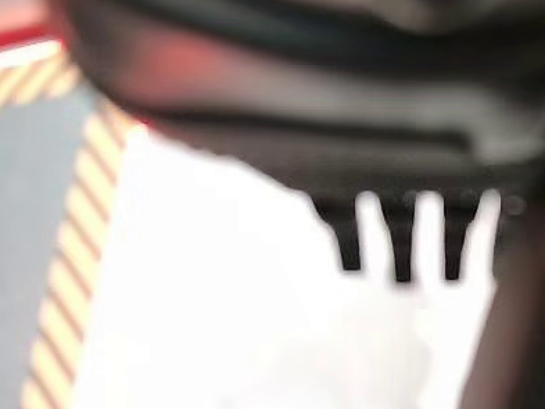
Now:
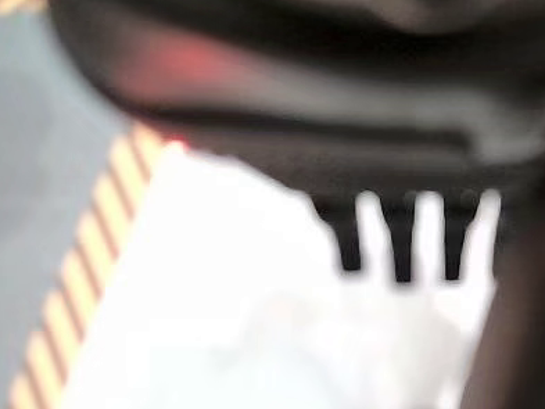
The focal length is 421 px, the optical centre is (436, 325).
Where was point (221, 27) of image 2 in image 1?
on the gripper
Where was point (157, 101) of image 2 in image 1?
on the gripper
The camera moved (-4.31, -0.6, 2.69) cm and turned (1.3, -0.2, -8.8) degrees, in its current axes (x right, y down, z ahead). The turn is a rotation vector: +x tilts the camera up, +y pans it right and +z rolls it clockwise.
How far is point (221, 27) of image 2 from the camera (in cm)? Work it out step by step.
Same point in image 1: it moves with the camera, so can't triangulate
Depth by eye ≈ 3.6 cm
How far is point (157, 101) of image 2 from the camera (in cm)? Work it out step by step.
Same point in image 1: it moves with the camera, so can't triangulate
Depth by eye ≈ 4.5 cm
